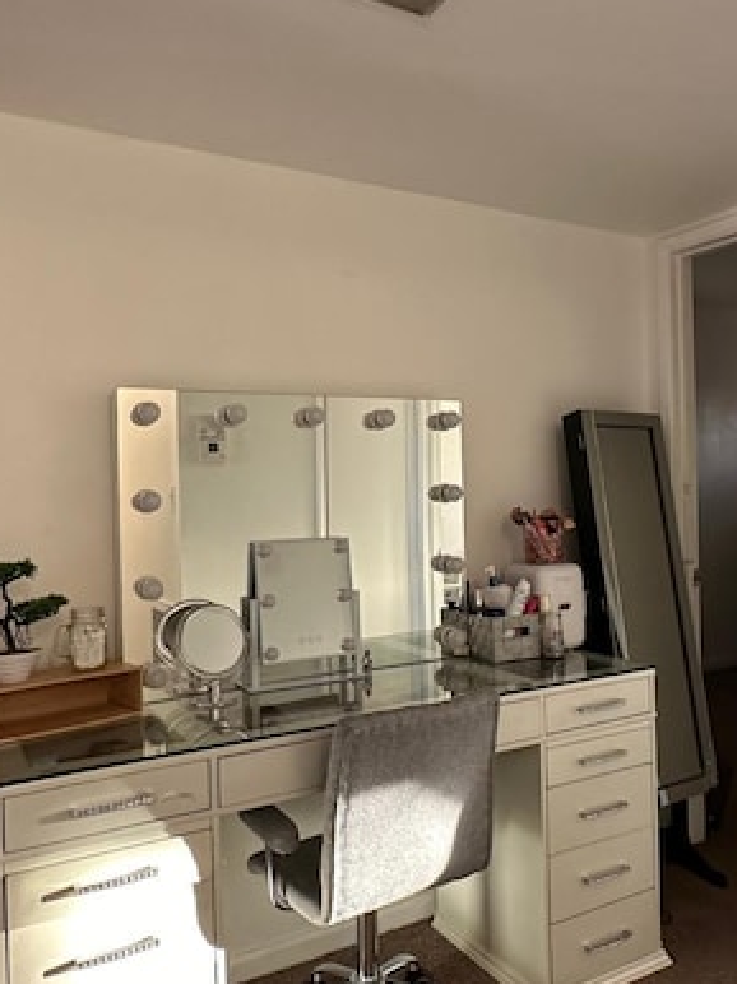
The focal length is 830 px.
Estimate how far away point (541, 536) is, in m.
2.824
